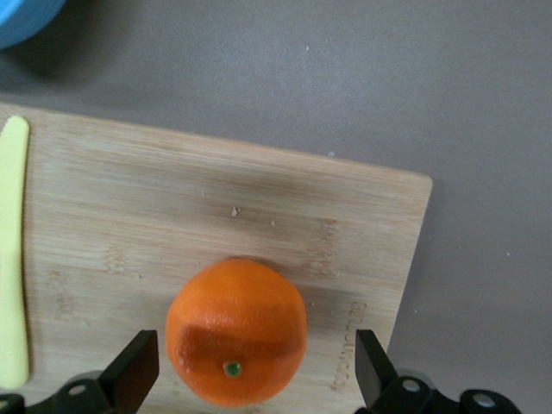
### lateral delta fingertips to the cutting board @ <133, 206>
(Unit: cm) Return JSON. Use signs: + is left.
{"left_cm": 7.6}

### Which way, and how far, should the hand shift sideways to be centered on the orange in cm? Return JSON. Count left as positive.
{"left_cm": 0.9}

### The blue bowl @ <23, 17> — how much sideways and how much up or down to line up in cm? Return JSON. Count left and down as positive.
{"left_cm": 9.9, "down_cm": -14.7}

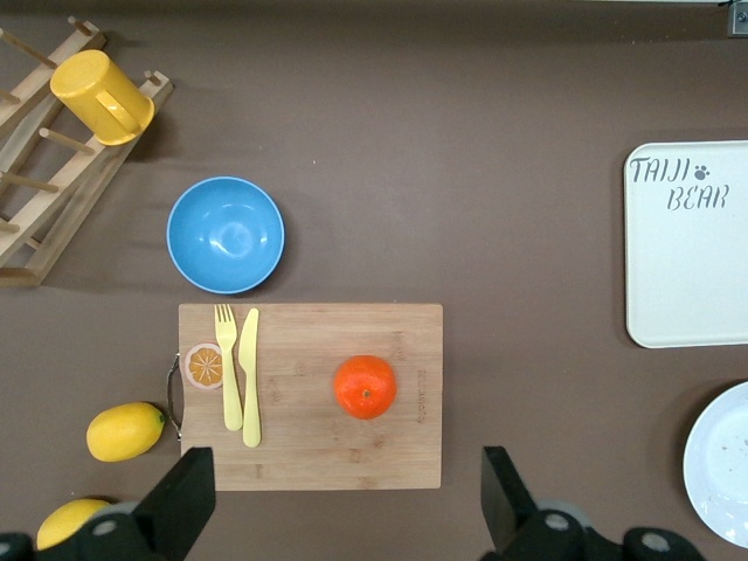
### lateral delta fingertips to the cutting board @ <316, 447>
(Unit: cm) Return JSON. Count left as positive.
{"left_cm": 6.9}

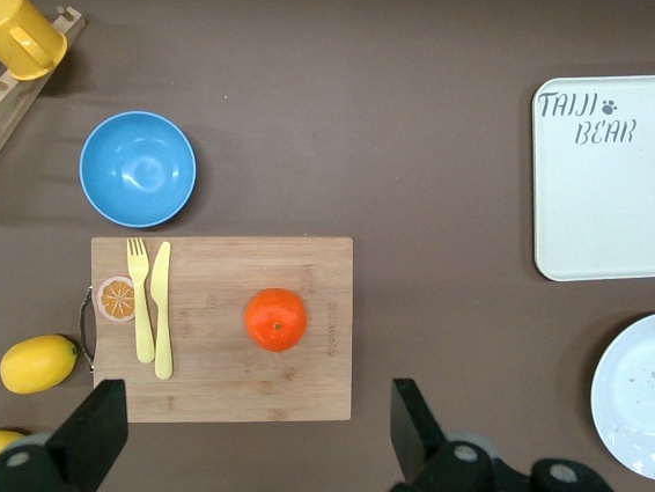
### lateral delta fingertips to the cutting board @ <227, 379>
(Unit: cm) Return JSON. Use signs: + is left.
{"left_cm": 6.9}

